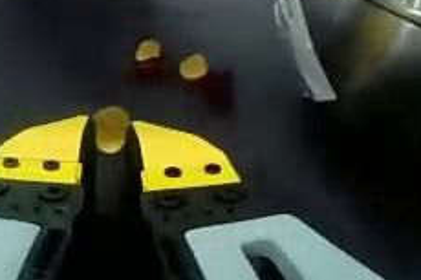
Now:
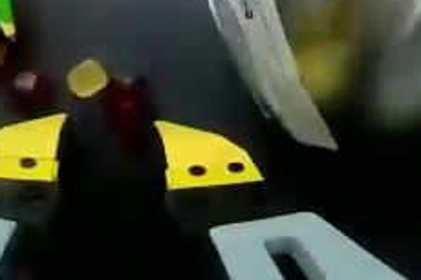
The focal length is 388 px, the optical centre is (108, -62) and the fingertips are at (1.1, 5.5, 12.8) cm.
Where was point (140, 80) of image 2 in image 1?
[227, 72]
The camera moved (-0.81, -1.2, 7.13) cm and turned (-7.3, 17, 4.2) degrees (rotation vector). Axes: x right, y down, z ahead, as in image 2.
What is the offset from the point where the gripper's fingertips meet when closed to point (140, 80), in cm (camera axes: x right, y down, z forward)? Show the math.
Same point in image 1: (227, 72)
Lens distortion: noticeable, but triangulation still works here
With the camera's turn undone = (227, 72) rotated by (7.3, -17, -4.2) degrees = (113, 9)
Disparity in y = 9 − 80 = -71 px
Pixels from centre = 9 − (-62) = 71 px
Depth = (focal length × move down − pixels from centre × move ahead) ÷ disparity = (388 × (-1.2) − 71 × 7.13) ÷ (-71) = (-465.6 − 506.23) ÷ (-71) = -971.83 ÷ (-71) = 13.7 cm
Right of the camera ≈ 1.2 cm
Down from the camera ≈ 5.3 cm
Offset = (right, down, depth) − fingertips = (1.2, 5.3, 13.7) − (1.1, 5.5, 12.8) = (0.1, -0.2, 0.9) cm
Between the fingers? maybe
